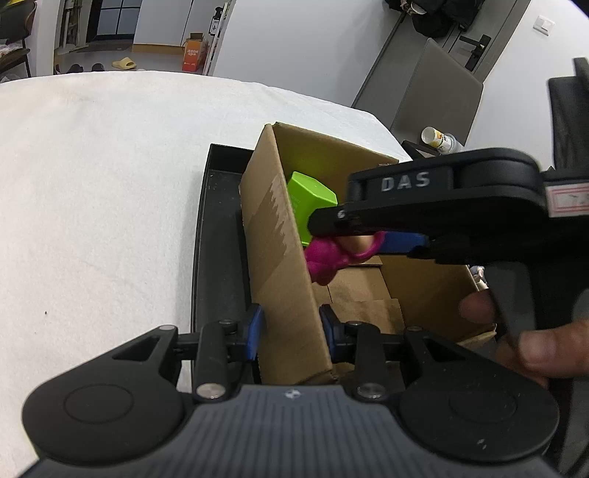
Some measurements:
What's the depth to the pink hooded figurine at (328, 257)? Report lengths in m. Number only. 0.169
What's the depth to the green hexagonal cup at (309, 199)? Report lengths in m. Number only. 0.231
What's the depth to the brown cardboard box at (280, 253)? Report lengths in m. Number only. 0.150
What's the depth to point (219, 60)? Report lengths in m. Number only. 1.264
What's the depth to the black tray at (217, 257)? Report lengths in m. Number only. 0.236
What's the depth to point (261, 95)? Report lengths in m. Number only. 0.551
